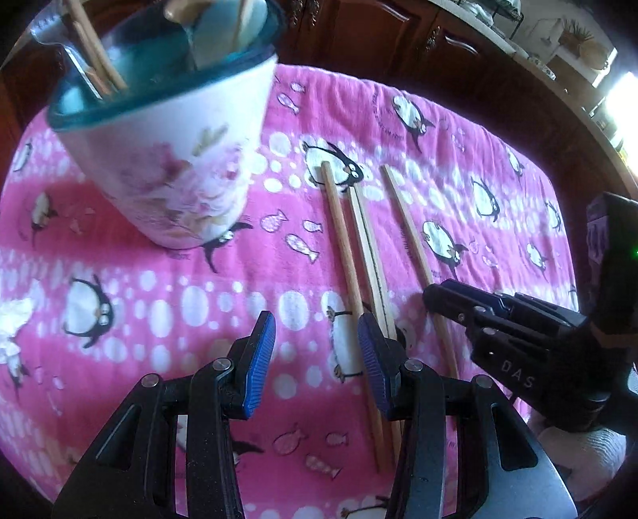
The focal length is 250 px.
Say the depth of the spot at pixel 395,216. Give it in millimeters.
196mm

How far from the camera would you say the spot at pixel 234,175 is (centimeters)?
11.6cm

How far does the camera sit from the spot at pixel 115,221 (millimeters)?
140mm

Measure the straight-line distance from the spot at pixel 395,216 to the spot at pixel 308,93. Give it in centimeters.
13.9cm

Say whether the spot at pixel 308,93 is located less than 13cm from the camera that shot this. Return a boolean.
False

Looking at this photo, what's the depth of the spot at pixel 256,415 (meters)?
0.115m

